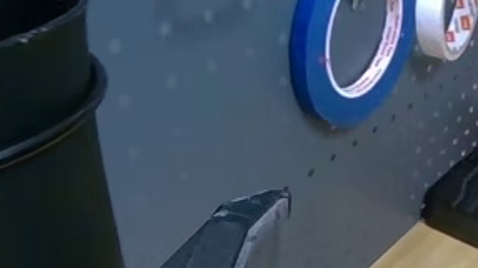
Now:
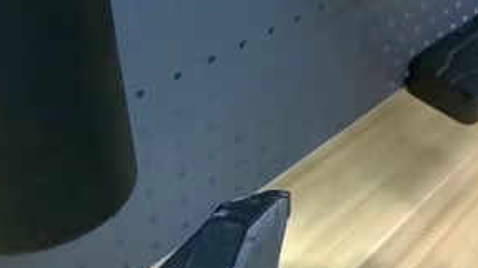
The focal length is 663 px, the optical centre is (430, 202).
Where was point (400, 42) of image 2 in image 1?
[414, 178]
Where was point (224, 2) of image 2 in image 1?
[235, 171]
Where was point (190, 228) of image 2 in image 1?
out of view
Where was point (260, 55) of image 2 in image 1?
hidden
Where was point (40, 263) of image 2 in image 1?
out of view
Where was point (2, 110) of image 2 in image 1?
out of view
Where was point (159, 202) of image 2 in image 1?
out of view
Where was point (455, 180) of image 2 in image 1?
out of view
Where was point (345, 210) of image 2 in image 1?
out of view
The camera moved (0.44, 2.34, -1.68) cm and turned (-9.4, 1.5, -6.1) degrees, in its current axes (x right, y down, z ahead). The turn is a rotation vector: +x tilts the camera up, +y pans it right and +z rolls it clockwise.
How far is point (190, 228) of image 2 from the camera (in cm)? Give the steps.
Match in image 1: out of view, so can't triangulate
Depth by eye ≈ 41.9 cm
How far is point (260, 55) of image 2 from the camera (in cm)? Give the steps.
Match in image 1: hidden, so can't triangulate
Depth by eye ≈ 39.3 cm
